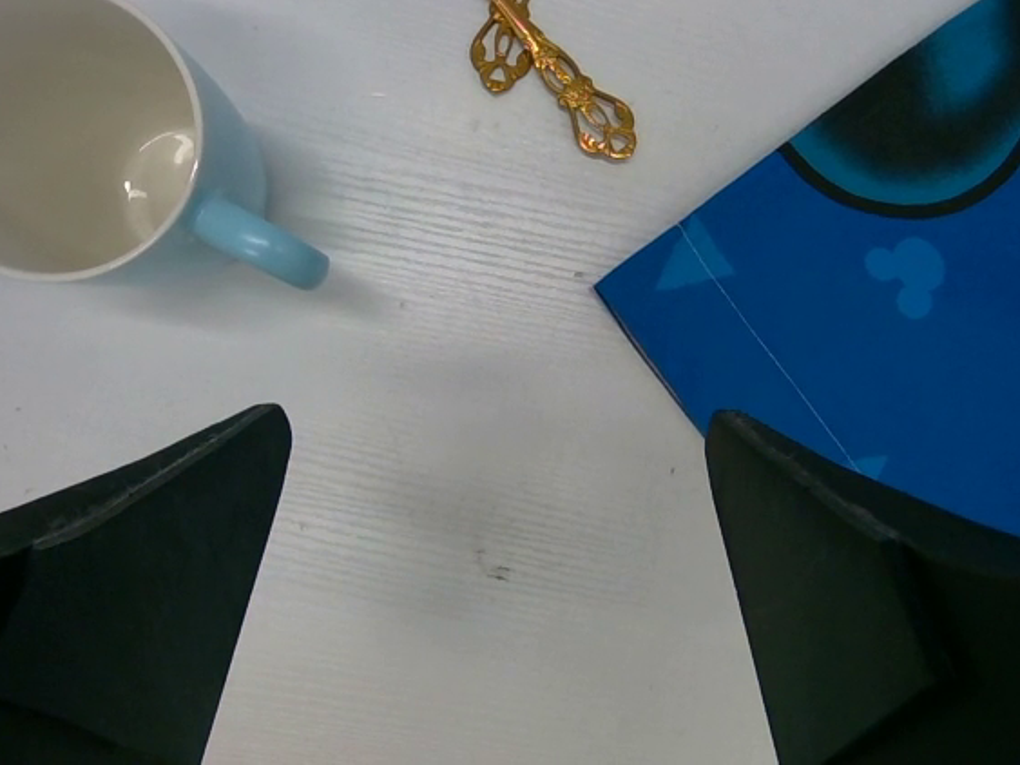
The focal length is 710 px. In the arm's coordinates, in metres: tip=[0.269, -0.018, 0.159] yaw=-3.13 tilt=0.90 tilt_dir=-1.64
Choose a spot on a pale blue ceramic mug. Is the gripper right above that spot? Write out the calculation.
Pale blue ceramic mug: at (78, 120)
Where the gripper would land: (479, 388)
Error right in the picture ≈ -0.137 m
Error up in the picture ≈ 0.094 m
Picture right, in the arm's axes = (cos(yaw), sin(yaw)) = (cos(-3.13), sin(-3.13)) = (-1.000, -0.012)
Picture up, in the arm's axes = (-sin(yaw), cos(yaw)) = (0.012, -1.000)
Move = error right × picture right + error up × picture up = -0.137 × (-1.000, -0.012) + 0.094 × (0.012, -1.000) = (0.138, -0.092) m
Goal = tip + move = (0.269, -0.018) + (0.138, -0.092) = (0.407, -0.110) m
Distance to move = √(0.138² + (-0.092)²) = 0.166 m
Lined up (within 0.02 m)? 0.166 ≥ 0.02, so no
